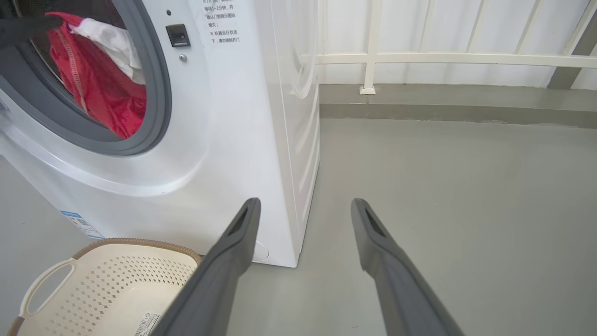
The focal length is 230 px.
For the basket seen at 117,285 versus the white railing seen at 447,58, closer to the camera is the basket.
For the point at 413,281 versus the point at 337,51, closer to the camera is the point at 413,281.
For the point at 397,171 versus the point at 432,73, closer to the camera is the point at 397,171.
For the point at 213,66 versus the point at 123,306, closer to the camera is the point at 213,66.
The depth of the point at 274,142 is 11.8 inches.
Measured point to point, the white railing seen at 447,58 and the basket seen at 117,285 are 55.7 inches apart.
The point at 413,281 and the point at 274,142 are 10.1 inches apart.
